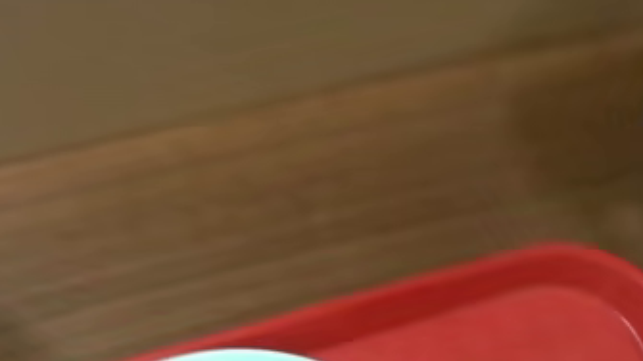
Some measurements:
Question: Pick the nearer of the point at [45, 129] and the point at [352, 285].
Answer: point at [352, 285]

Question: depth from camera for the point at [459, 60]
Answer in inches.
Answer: 14

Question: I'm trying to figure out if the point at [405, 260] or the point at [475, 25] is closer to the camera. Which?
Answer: point at [405, 260]

